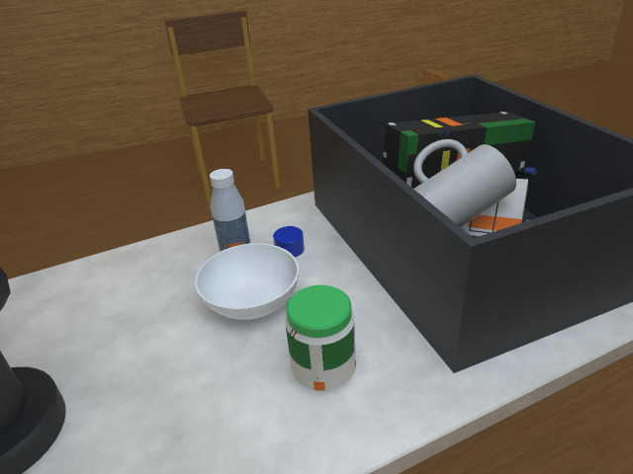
**Question:** Which is the closer of the two, the spot at 167,361 or the bowl near 247,280?
**Answer:** spot at 167,361

**Question:** camera distance: the bottle near 227,210 less than the spot at 556,433? Return a boolean.
**Answer:** True

**Question:** Is the cylinder near 290,240 more distant from the camera than 100 centimetres? Return a boolean.
**Answer:** False

**Question:** what depth is the box near 462,129 at
[centimeters] A rough figure will do.
**Answer:** 66

**Question:** Compute the depth of the spot at 467,104 in camera coordinates. [centimeters] A rough figure will do.
**Answer:** 86

**Question:** Which has the larger distance to the camera, the spot at 518,408 or the spot at 76,251?
**Answer:** spot at 76,251

**Question:** The spot at 294,349 — depth, in centimeters? A rough figure will do.
**Answer:** 51

